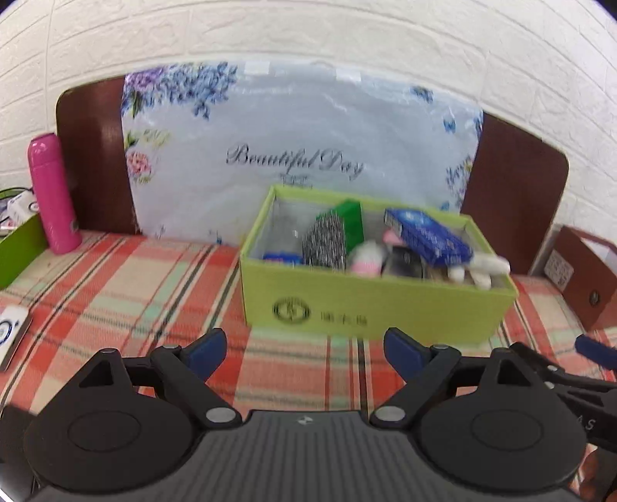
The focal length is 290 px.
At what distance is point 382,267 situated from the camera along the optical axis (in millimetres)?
308

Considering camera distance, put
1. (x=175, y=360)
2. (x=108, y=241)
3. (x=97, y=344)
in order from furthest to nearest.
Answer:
(x=108, y=241), (x=97, y=344), (x=175, y=360)

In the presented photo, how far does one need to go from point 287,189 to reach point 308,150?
0.059 m

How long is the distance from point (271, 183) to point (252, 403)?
0.861 feet

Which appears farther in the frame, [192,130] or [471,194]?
[471,194]

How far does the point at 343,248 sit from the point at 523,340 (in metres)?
0.282

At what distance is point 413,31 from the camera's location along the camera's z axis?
25.3 centimetres

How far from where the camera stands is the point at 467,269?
0.890ft

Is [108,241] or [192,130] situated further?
[108,241]

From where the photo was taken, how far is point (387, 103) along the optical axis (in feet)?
0.966

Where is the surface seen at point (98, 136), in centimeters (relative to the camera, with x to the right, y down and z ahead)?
(-30.6, -18.6, 31.6)

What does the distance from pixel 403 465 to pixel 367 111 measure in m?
0.343

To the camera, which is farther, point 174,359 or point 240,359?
point 240,359

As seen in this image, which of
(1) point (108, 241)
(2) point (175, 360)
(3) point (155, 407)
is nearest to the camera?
(3) point (155, 407)

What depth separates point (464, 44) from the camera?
0.251 meters

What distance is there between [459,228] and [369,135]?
181mm

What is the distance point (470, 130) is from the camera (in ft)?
0.986

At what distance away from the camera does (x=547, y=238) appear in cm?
39.6

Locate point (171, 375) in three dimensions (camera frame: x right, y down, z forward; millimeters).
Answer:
(-40, 34, 75)

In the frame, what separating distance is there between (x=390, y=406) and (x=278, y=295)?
0.646ft

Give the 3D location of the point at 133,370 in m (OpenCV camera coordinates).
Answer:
(-0.059, 0.037, 0.081)

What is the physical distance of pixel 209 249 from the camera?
39.3cm

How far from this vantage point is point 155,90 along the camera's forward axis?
0.285 meters
